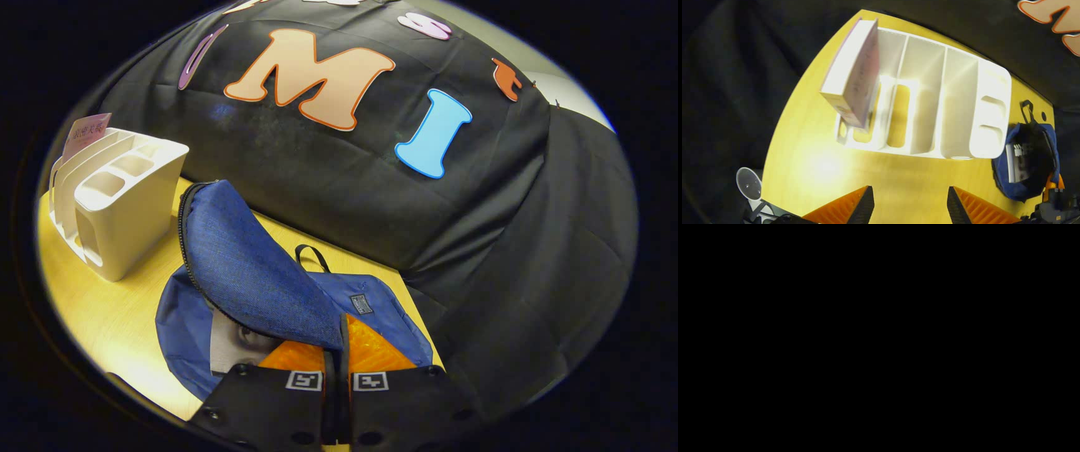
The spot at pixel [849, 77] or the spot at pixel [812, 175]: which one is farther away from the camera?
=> the spot at pixel [812, 175]
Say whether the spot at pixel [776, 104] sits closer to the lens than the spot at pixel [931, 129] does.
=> no
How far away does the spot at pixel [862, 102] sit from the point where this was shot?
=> ~0.294 m
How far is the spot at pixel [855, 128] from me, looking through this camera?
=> ~0.392 m
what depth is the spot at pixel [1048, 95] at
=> ~0.496 m
